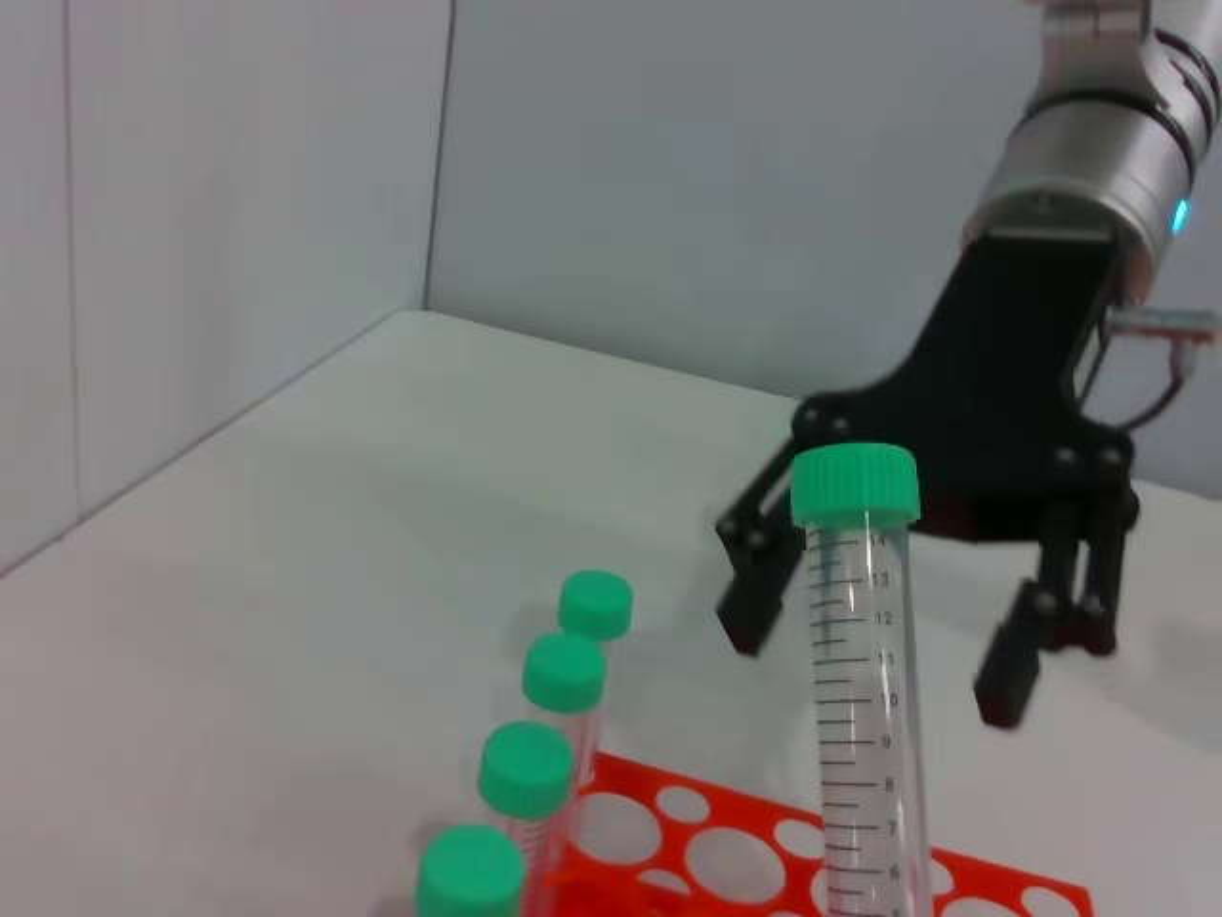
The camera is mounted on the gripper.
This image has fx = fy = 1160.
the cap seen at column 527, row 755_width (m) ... 0.021
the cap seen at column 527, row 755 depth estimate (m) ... 0.263
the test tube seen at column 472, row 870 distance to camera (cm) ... 23.0
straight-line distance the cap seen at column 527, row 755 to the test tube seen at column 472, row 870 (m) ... 0.037
